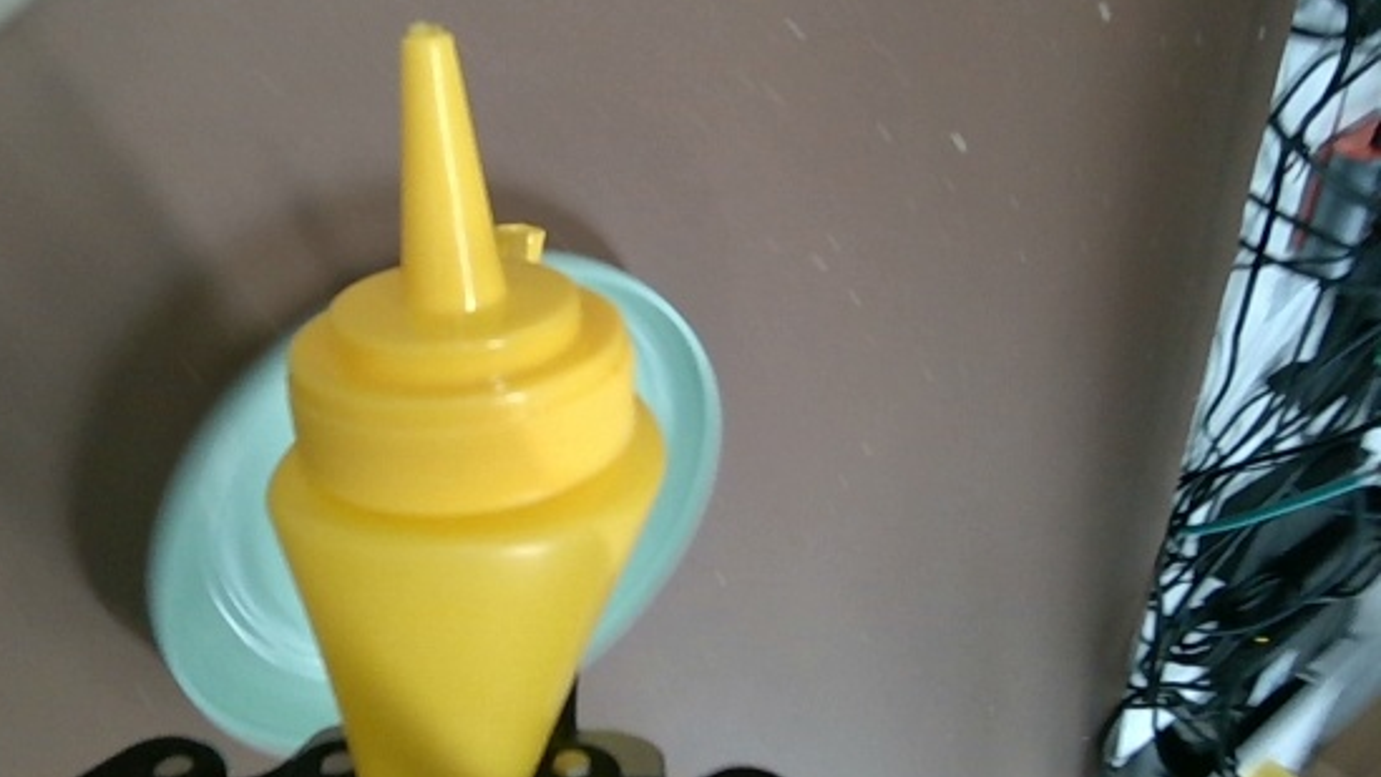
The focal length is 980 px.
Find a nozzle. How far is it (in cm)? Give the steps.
Location: (451, 240)
Endpoints: (411, 28), (459, 315)
Apparent size = √((459 − 411)² + (315 − 28)²) = 291 px
Real size ≈ 2.7 cm
Depth = focal length × real size ÷ apparent size = 980 × 2.7 ÷ 291 = 9.1 cm
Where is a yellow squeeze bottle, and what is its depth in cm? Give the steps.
Location: (466, 479)
Endpoints: (294, 439), (627, 554)
Apparent size = √((627 − 294)² + (554 − 439)²) = 352 px
Real size ≈ 3.5 cm
Depth = focal length × real size ÷ apparent size = 980 × 3.5 ÷ 352 = 9.7 cm
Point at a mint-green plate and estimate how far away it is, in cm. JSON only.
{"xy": [232, 629], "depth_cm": 31.6}
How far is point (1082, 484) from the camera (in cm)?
64.1
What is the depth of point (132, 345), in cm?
26.5
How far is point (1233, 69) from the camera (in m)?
0.491
